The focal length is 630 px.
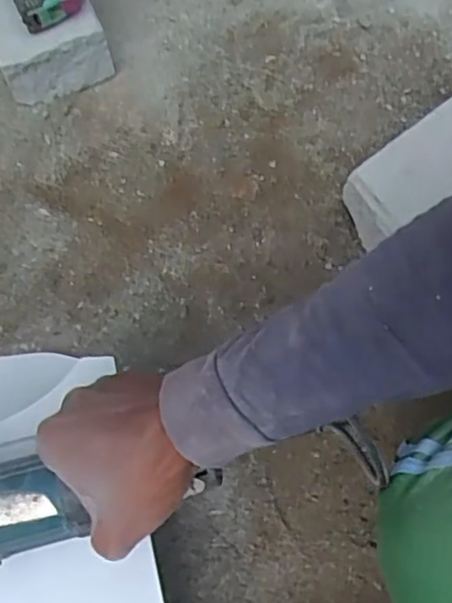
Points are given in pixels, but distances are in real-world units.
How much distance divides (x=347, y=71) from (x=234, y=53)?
133 mm

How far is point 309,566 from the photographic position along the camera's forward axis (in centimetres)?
55.0

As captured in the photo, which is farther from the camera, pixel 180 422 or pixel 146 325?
pixel 146 325

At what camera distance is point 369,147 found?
676mm

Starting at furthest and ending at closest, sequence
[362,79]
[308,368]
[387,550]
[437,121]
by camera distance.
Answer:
1. [362,79]
2. [437,121]
3. [387,550]
4. [308,368]

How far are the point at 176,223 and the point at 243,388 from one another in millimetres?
337

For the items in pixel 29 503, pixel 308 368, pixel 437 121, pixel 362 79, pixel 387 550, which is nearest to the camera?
pixel 308 368

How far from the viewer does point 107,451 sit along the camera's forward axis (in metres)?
0.379

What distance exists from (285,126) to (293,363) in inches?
16.39

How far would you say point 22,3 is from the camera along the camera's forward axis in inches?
23.89

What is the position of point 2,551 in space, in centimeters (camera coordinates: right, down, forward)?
(-14.6, 16.4, 42.3)

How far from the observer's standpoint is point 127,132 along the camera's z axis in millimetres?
688

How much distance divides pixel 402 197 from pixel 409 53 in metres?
0.246

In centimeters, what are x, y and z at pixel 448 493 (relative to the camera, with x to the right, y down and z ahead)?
(12.9, 11.1, 36.5)

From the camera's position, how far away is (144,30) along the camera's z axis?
2.389 feet

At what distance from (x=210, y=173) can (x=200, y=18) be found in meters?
0.212

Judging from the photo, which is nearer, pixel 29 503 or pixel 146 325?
pixel 29 503

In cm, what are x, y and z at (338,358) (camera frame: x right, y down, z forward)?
(5.9, 3.0, 33.0)

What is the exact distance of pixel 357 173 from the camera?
0.582 m

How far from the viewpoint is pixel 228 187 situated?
665 millimetres

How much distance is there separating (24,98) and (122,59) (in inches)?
4.70

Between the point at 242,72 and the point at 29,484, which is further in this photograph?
the point at 242,72

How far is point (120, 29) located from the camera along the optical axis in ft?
2.356
